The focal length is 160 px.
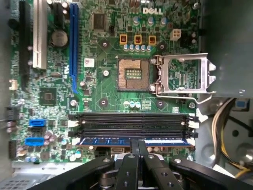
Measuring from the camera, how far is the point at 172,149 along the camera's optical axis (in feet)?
0.694

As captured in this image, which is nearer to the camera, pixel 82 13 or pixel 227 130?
pixel 82 13

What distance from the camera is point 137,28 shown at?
205mm

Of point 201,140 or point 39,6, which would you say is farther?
point 201,140

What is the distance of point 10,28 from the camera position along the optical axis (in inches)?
7.75

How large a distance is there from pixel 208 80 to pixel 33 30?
218 mm

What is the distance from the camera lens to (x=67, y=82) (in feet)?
0.667

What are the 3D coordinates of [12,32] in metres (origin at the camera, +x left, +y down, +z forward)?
(0.147, -0.082, 0.198)

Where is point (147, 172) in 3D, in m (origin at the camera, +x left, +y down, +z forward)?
(-0.013, 0.049, 0.102)

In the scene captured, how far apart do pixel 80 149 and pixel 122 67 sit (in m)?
0.122

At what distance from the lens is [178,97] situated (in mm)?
196

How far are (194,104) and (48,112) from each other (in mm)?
193

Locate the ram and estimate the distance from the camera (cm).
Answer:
[122, 141], 19.3 cm

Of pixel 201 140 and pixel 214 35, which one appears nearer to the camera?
pixel 214 35

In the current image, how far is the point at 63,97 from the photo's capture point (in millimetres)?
203

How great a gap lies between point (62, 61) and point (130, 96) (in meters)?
0.099

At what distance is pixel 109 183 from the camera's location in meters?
0.103

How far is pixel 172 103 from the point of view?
0.209 m
